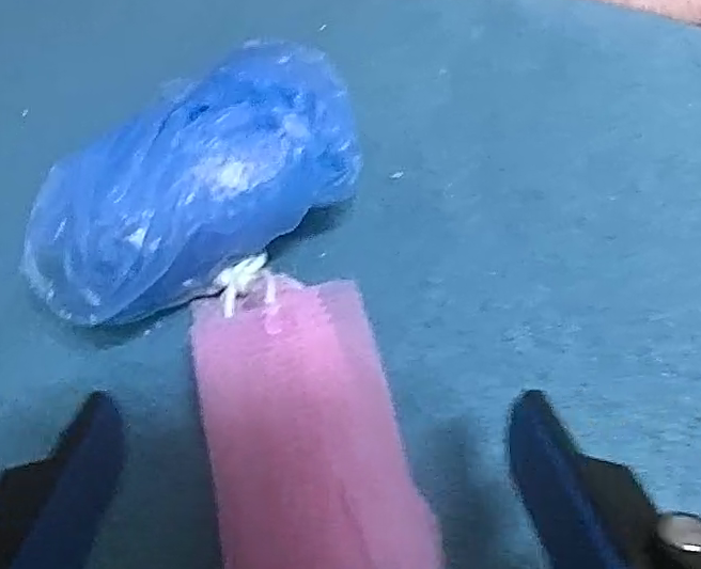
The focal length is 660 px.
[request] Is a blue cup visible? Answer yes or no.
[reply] No
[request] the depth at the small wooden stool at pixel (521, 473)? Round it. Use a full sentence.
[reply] I can't see the small wooden stool here.
[request] How far from the camera would you say the blue plastic bag at pixel (197, 196) is? Round it. Use a full sentence.
[reply] The blue plastic bag at pixel (197, 196) lies at roughly 6 in from the camera.
